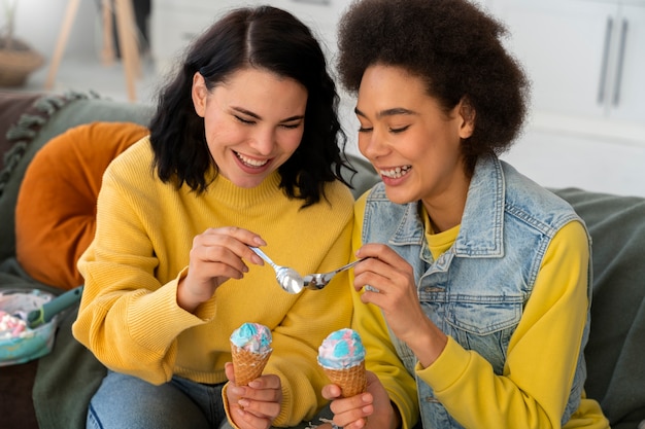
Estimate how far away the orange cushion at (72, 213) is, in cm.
227.6
